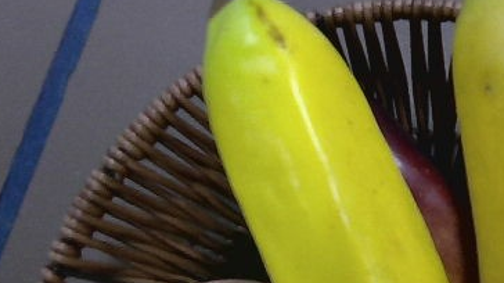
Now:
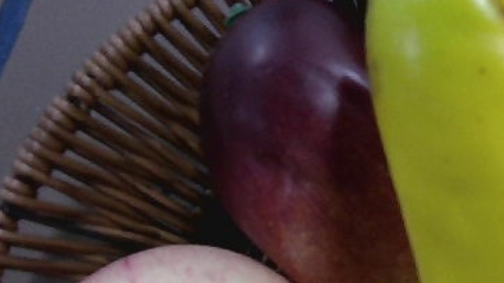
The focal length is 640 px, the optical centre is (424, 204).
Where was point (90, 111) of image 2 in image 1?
[124, 180]
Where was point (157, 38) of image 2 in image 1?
[178, 113]
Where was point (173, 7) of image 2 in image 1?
[191, 86]
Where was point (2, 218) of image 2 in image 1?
[51, 277]
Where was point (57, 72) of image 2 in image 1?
[94, 140]
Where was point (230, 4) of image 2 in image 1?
hidden
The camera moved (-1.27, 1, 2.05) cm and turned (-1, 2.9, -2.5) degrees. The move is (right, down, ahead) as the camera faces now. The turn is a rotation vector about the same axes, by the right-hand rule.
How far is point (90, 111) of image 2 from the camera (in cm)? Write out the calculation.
In image 1: (124, 180)
Lens distortion: small
Without the rotation = (124, 180) rotated by (1, -2.9, 2.5) degrees = (85, 154)
Parallax in y = 154 - 111 = 43 px
Pixels from centre = 154 - 204 = -50 px
Depth = (focal length · move down - pixels from centre · move ahead) / parallax = (640 · 1 - (-50) · 2.05) / 43 = (640 - (-102.5)) / 43 = 742.5 / 43 = 17.3 cm
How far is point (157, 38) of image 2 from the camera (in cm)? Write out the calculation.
In image 1: (178, 113)
Lens distortion: small
Without the rotation = (178, 113) rotated by (1, -2.9, 2.5) degrees = (144, 88)
Parallax in y = 88 - 38 = 50 px
Pixels from centre = 88 - 204 = -116 px
Depth = (focal length · move down - pixels from centre · move ahead) / parallax = (640 · 1 - (-116) · 2.05) / 50 = (640 - (-237.8)) / 50 = 877.8 / 50 = 17.6 cm
